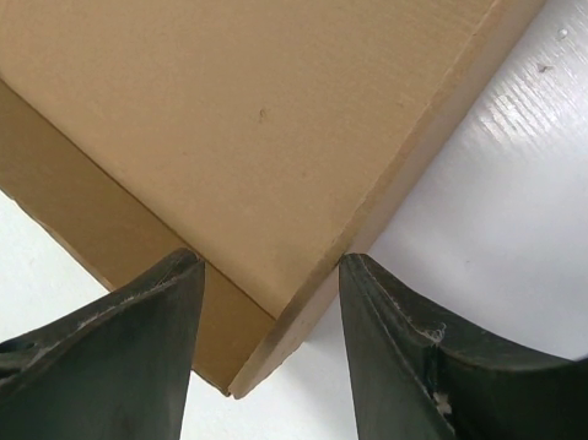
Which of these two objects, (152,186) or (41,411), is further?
(152,186)

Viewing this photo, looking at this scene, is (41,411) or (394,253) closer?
(41,411)

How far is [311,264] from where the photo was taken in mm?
217

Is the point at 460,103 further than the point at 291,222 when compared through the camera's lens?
No

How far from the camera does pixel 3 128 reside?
0.25 meters

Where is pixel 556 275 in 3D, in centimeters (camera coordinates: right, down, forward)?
(9.7, 2.0, 18.1)

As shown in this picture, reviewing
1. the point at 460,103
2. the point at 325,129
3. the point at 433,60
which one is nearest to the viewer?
the point at 460,103

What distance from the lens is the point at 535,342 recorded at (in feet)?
0.61

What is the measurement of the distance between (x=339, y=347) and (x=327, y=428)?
0.131 feet

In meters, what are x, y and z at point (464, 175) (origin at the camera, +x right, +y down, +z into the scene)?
(0.066, -0.017, 0.189)

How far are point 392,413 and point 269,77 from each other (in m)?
0.16

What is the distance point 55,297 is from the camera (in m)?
0.29

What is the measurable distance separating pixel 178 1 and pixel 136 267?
0.13 metres

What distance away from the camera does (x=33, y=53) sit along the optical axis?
0.27 meters

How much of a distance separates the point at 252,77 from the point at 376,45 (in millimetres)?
58

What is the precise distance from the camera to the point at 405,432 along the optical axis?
79 millimetres

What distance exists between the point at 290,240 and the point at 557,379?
17.9 centimetres

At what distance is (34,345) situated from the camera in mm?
73

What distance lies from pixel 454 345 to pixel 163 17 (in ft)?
0.71

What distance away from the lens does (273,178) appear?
21.9cm

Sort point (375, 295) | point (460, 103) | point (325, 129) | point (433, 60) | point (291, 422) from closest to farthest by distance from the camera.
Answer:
1. point (375, 295)
2. point (460, 103)
3. point (433, 60)
4. point (325, 129)
5. point (291, 422)

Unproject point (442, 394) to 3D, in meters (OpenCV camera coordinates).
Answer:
(0.019, 0.022, 0.062)

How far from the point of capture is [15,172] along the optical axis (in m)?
0.22
